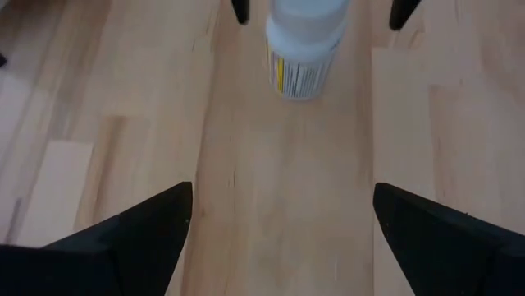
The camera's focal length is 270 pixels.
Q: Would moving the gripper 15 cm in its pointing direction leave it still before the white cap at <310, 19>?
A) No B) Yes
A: A
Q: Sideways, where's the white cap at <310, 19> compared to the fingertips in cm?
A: 1.4 cm right
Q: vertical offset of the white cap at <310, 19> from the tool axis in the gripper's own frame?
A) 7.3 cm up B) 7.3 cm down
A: A
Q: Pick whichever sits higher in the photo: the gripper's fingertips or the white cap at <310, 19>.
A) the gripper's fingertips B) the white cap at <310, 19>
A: B
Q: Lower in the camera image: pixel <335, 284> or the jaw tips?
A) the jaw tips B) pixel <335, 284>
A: B
